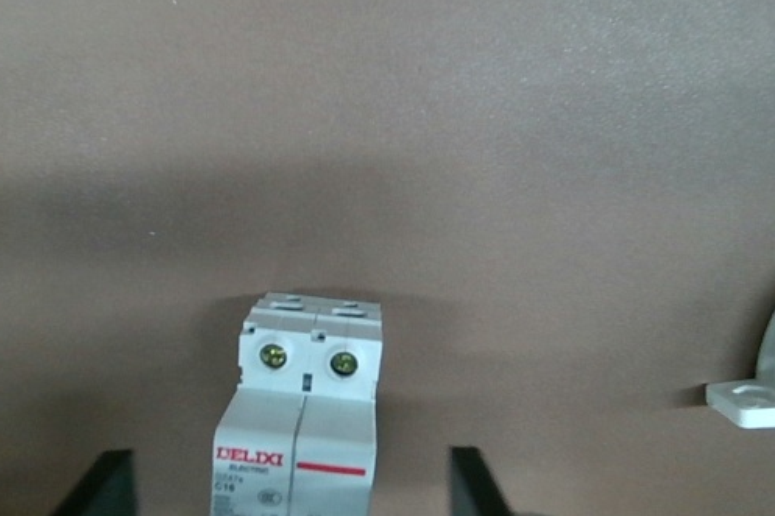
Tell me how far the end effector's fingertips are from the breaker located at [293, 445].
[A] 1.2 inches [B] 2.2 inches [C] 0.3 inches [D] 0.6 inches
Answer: [A]
